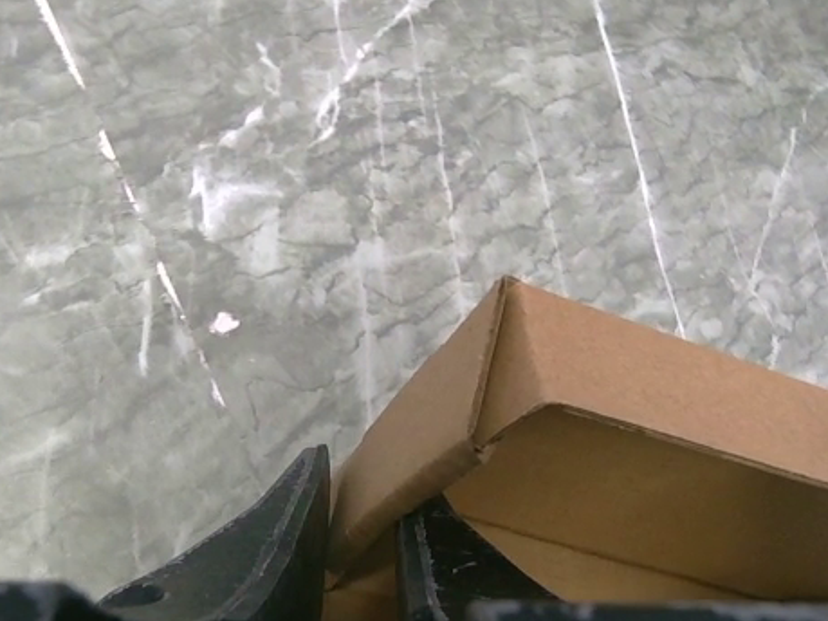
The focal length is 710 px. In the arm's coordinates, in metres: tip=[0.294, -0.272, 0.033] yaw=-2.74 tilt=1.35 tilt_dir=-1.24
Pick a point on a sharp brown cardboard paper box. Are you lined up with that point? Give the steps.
Sharp brown cardboard paper box: at (706, 435)
Going straight down, the gripper lands at: (364, 471)
Gap right in the picture ≈ 0.022 m
Gap up in the picture ≈ -0.017 m (as if seen from straight overhead; perspective puts the point's pixel above the landing spot)
Picture right, in the arm's axes = (cos(yaw), sin(yaw)) = (cos(-2.74), sin(-2.74)) = (-0.920, -0.391)
Picture up, in the arm's axes = (-sin(yaw), cos(yaw)) = (0.391, -0.920)
Move = gap right × picture right + gap up × picture up = 0.022 × (-0.920, -0.391) + (-0.017) × (0.391, -0.920) = (-0.027, 0.007) m
New position = tip + move = (0.294, -0.272) + (-0.027, 0.007) = (0.267, -0.265) m
Distance to move = √((-0.027)² + 0.007²) = 0.028 m
Lined up (within 0.02 m)? 0.028 ≥ 0.02, so no
